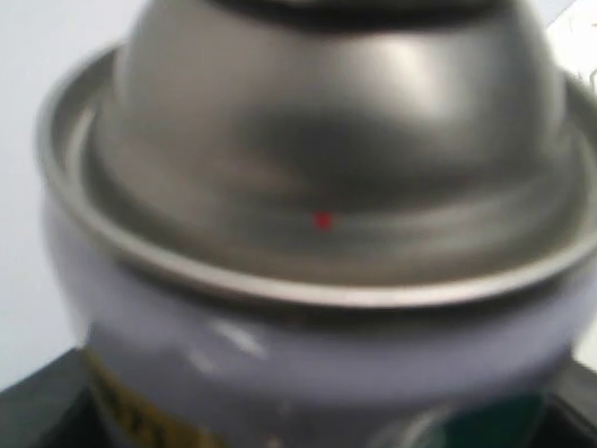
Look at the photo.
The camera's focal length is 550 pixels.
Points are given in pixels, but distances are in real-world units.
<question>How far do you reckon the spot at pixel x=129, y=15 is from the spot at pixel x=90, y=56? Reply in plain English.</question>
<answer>Straight-line distance, the spot at pixel x=129, y=15 to the spot at pixel x=90, y=56: 0.9 inches.</answer>
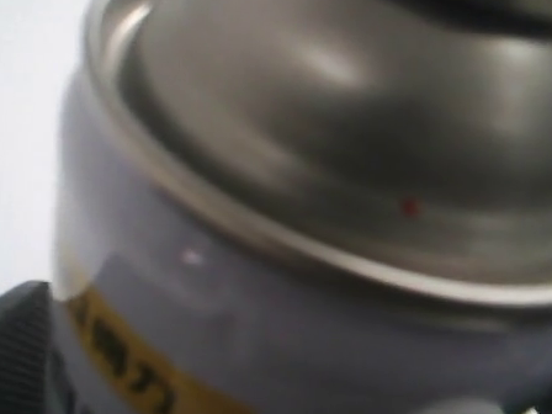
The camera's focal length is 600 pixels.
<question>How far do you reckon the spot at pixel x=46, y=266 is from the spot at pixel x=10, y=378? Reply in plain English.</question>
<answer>Straight-line distance, the spot at pixel x=46, y=266 to the spot at pixel x=10, y=378: 4.4 inches.</answer>
